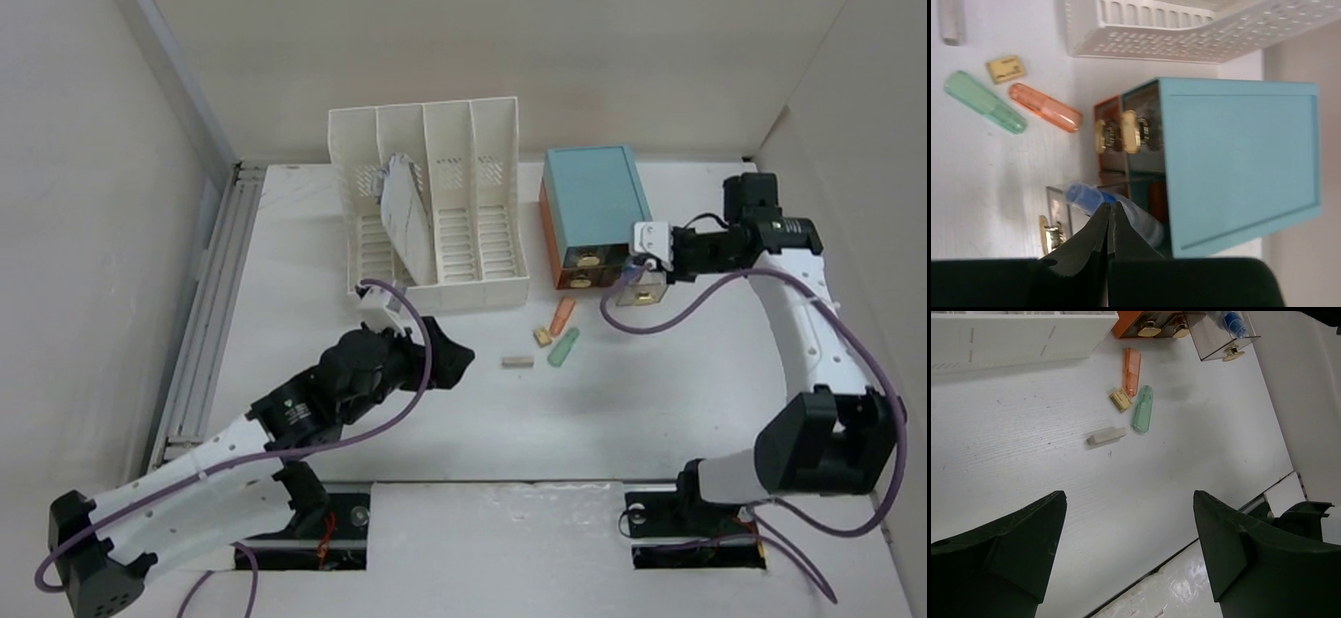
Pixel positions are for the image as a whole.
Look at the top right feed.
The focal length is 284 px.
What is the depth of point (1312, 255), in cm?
47.3
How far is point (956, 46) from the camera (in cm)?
28.6
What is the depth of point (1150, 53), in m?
0.368
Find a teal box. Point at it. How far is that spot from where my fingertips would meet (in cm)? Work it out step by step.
Where the fingertips would meet: at (1111, 209), depth ≈ 14.9 cm
Teal box: at (1234, 157), depth ≈ 27.5 cm
Forward = object depth - fingertip depth = 27.5 - 14.9 = 12.6 cm
Right of the fingertips ≈ 11.6 cm
Down from the fingertips ≈ -3.5 cm
Distance = √(forward² + right² + down²) = √(12.6² + 11.6² + (-3.5)²) = 17.5 cm
